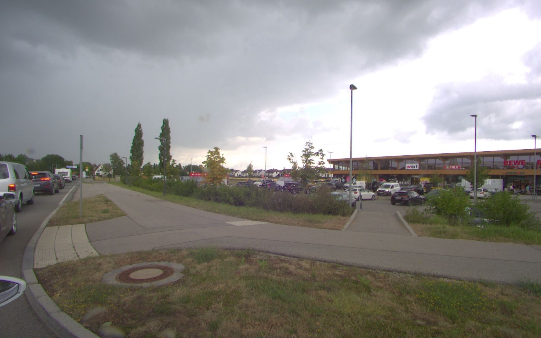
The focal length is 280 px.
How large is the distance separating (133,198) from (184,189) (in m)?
8.45

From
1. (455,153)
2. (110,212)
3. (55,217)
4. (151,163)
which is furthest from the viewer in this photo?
(455,153)

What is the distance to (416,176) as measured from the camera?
6465cm

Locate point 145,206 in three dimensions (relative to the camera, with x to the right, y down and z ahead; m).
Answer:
(-5.77, 1.46, 12.77)

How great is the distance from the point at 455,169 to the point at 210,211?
60215mm

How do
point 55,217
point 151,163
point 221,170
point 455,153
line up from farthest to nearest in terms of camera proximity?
1. point 455,153
2. point 151,163
3. point 221,170
4. point 55,217

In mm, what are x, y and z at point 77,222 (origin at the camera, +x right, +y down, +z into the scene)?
(-5717, 1369, 8191)

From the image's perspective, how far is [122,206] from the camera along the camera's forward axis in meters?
12.3

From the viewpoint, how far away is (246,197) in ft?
61.8

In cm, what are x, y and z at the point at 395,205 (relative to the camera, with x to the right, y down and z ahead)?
(1224, 297, 2721)

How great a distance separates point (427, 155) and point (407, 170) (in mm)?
7218

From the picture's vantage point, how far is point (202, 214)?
10.6 meters

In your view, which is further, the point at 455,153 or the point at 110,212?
the point at 455,153

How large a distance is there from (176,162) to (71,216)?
31228mm

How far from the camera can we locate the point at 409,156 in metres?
70.5

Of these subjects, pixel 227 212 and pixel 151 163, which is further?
pixel 151 163

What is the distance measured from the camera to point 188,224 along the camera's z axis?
321 inches

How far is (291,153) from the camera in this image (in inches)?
619

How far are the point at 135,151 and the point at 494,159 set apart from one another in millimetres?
85290

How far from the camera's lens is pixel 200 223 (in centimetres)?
841

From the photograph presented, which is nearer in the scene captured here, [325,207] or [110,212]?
[110,212]

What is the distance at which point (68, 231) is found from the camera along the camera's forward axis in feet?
23.3

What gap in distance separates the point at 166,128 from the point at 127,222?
77.2 metres
